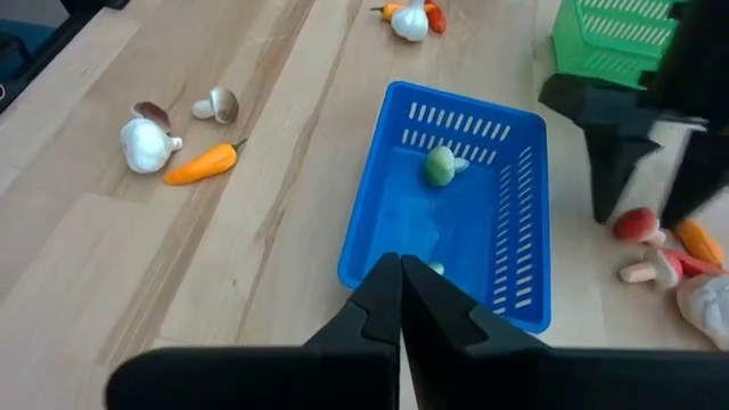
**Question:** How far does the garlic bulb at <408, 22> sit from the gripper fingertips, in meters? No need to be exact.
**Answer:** Straight-line range from the fingertips to the garlic bulb at <408, 22>: 0.31 m.

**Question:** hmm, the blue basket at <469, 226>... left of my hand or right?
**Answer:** To line up with the blue basket at <469, 226>, the gripper must shift right.

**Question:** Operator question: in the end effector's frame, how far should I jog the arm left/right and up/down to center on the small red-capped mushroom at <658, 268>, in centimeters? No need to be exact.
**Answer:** Aligning the claw with the small red-capped mushroom at <658, 268> in the gripper's own frame takes 19 cm right and 7 cm down.

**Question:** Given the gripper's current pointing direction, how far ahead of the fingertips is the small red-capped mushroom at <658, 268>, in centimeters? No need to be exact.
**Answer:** Along the tool axis, the small red-capped mushroom at <658, 268> sits beyond the tool tip by 13 cm.

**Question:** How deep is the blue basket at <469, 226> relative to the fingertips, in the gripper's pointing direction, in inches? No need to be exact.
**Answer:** Moving straight along its axis, the tool tip reaches the level of the blue basket at <469, 226> after 6 in.

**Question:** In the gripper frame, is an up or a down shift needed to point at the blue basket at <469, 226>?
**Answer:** In the tool frame, the vertical direction toward the blue basket at <469, 226> is down.

